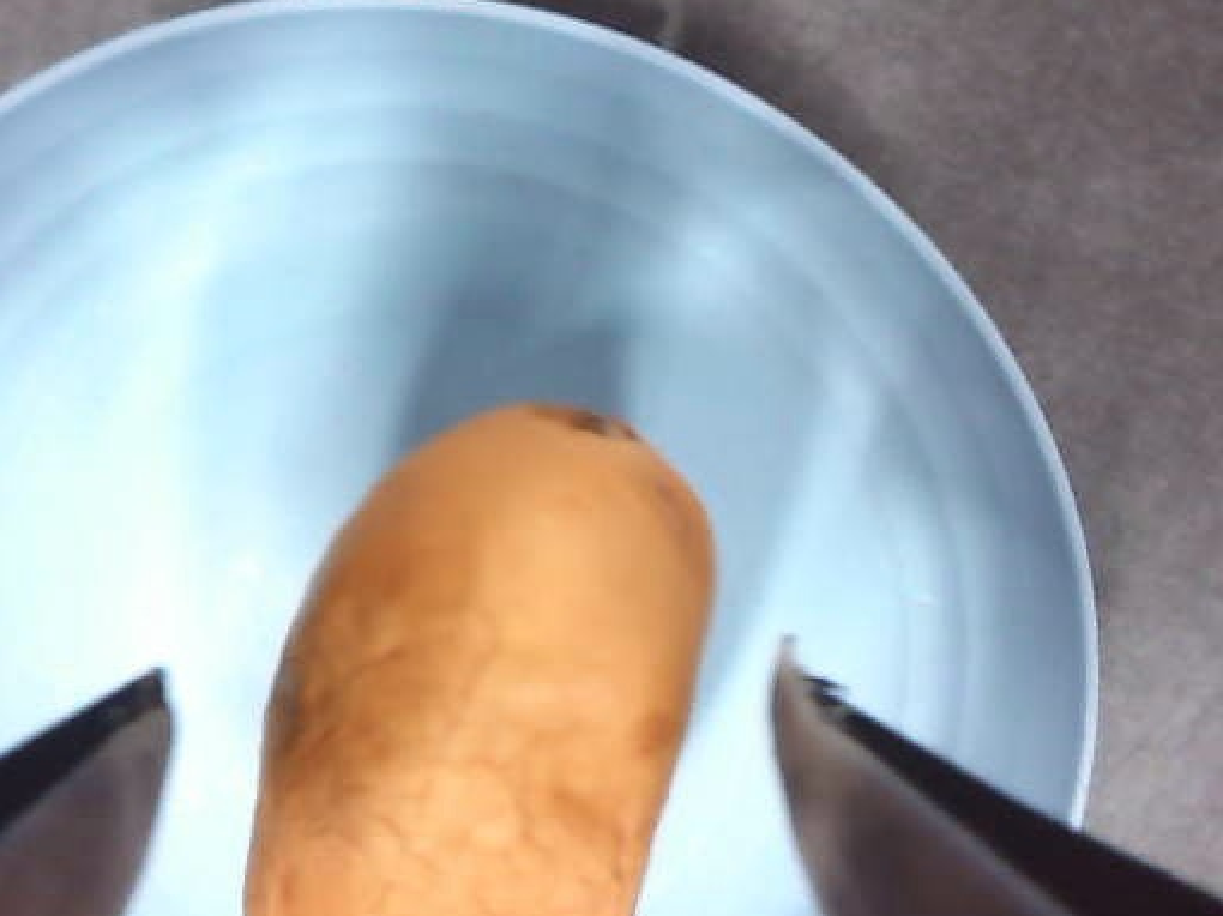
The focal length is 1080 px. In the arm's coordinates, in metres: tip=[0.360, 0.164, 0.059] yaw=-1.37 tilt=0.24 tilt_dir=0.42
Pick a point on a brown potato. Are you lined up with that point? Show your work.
Brown potato: pixel (476, 718)
Spot straight below the gripper: (476, 696)
Error right in the image ≈ 0.000 m
Error up in the image ≈ 0.002 m
Image right, in the arm's axes = (cos(yaw), sin(yaw)) = (cos(-1.37), sin(-1.37)) = (0.199, -0.980)
Image up, in the arm's axes = (-sin(yaw), cos(yaw)) = (0.980, 0.199)
Move = error right × image right + error up × image up = 0.000 × (0.199, -0.980) + 0.002 × (0.980, 0.199) = (0.002, 0.000) m
New position = tip + move = (0.360, 0.164) + (0.002, 0.000) = (0.362, 0.164) m
Length of the move = √(0.002² + 0.000²) = 0.002 m
Lined up (within 0.02 m)? 0.002 < 0.02, so yes
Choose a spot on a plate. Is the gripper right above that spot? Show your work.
Plate: pixel (70, 413)
Spot straight below the gripper: (476, 696)
Error right in the image ≈ -0.066 m
Error up in the image ≈ 0.032 m
Image right, in the arm's axes = (cos(yaw), sin(yaw)) = (cos(-1.37), sin(-1.37)) = (0.199, -0.980)
Image up, in the arm's axes = (-sin(yaw), cos(yaw)) = (0.980, 0.199)
Move = error right × image right + error up × image up = -0.066 × (0.199, -0.980) + 0.032 × (0.980, 0.199) = (0.018, 0.071) m
New position = tip + move = (0.360, 0.164) + (0.018, 0.071) = (0.378, 0.235) m
Length of the move = √(0.018² + 0.071²) = 0.073 m
Lined up (within 0.02 m)? 0.073 ≥ 0.02, so no
